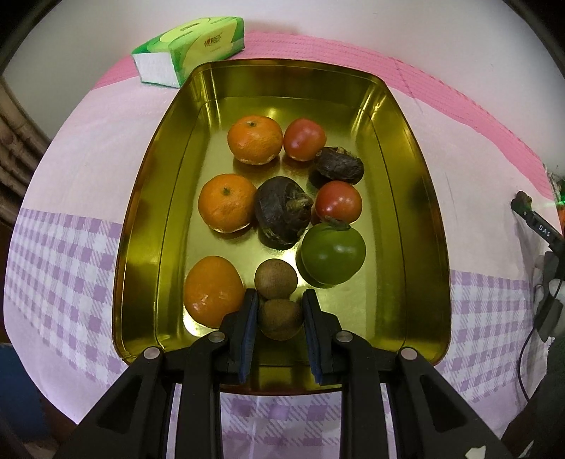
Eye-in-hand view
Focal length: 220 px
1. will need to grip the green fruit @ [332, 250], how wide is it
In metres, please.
roughly 0.036 metres
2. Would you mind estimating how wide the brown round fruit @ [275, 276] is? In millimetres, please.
roughly 24 millimetres
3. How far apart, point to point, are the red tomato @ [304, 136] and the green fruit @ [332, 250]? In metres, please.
roughly 0.086 metres
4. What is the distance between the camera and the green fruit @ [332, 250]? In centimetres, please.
roughly 11.1 centimetres
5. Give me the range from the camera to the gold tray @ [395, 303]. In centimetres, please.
roughly 13.3 centimetres
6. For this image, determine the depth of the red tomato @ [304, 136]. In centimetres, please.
roughly 14.2 centimetres
